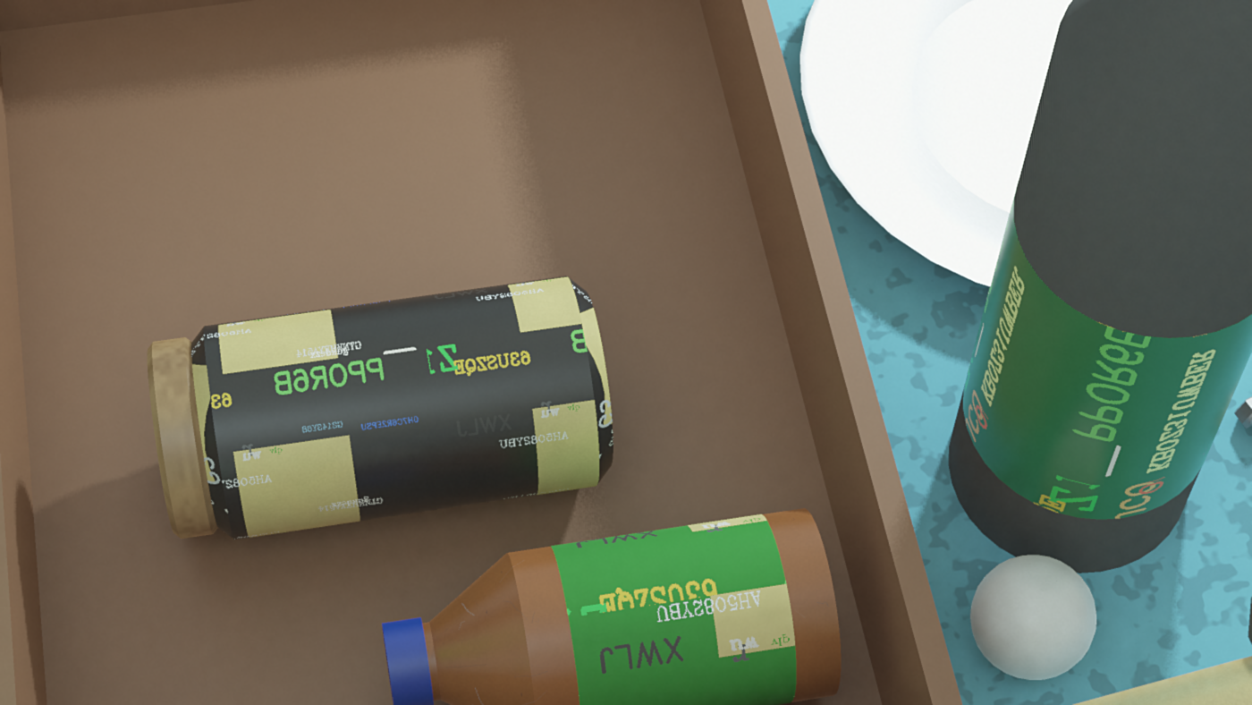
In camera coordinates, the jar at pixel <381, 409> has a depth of 0.863 metres.
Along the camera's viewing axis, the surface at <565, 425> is 0.873 metres out.
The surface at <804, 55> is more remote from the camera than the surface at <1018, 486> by 0.133 metres.
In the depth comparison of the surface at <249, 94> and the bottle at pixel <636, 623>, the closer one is the bottle at pixel <636, 623>.
